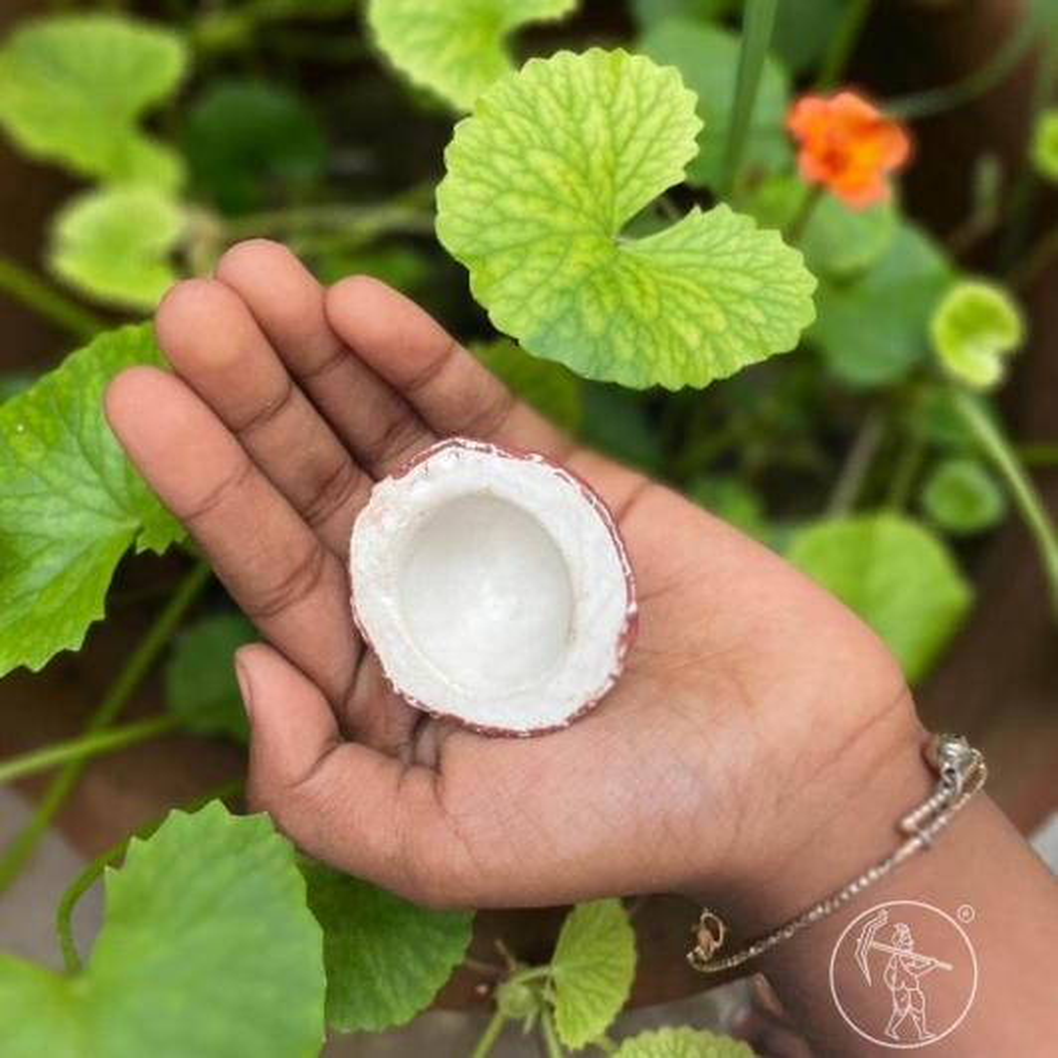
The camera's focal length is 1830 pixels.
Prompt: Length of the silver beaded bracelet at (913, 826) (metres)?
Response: 0.063 metres

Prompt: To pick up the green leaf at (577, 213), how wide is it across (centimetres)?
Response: 6.6 centimetres

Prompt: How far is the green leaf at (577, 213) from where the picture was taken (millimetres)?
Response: 321 millimetres

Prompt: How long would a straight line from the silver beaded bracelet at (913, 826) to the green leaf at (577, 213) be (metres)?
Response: 0.124 metres

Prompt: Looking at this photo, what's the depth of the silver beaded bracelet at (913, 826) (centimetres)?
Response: 32.7 centimetres

